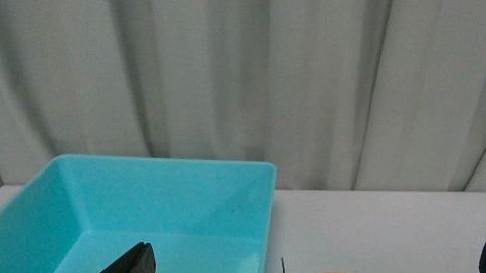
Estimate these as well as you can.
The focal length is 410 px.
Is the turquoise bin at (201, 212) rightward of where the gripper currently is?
No
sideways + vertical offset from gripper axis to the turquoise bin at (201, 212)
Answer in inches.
You'd move 3.6 inches left and 8.5 inches down.
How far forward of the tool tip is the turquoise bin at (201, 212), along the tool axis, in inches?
It's 11.7 inches.
